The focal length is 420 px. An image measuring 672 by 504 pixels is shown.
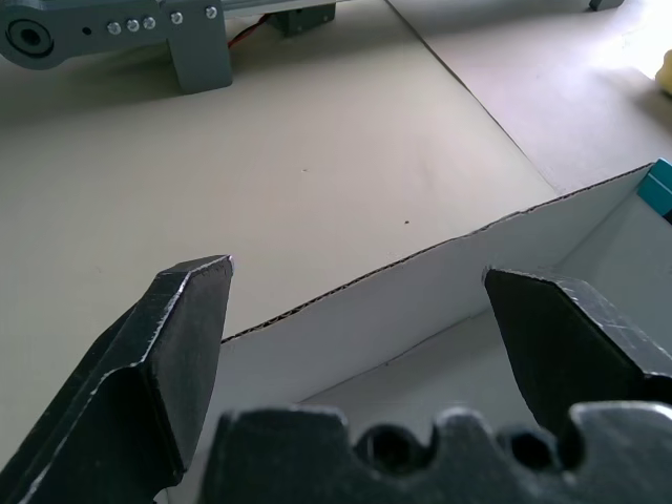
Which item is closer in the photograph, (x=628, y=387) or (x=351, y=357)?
(x=628, y=387)

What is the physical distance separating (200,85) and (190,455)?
0.956ft

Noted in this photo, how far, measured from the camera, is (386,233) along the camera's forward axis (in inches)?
9.93

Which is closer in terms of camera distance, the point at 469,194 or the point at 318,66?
the point at 469,194

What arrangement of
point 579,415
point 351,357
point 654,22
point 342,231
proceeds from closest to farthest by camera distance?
point 579,415 → point 351,357 → point 342,231 → point 654,22

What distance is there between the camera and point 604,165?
0.296 m

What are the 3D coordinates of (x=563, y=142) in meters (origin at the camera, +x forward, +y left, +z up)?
(0.313, -0.177, 0.082)

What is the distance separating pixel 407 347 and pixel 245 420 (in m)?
0.160

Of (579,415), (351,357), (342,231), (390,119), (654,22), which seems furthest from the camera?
(654,22)

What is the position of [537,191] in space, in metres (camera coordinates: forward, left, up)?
(0.279, -0.140, 0.040)

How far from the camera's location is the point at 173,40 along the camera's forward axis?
0.269 meters

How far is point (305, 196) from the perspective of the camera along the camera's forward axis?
0.269 meters

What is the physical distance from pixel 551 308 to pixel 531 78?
0.366 m

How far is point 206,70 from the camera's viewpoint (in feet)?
0.977

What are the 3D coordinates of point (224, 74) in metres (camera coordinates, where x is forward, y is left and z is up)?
(0.307, 0.079, 0.131)

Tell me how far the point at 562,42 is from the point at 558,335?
0.448 meters

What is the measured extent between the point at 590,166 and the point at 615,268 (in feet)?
0.444

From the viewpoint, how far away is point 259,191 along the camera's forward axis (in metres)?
0.270

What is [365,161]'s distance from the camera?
0.293 m

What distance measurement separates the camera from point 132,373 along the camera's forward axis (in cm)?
5.7

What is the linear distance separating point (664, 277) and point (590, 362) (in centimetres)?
14.8

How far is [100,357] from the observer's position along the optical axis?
0.059m

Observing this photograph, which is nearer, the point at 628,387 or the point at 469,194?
the point at 628,387
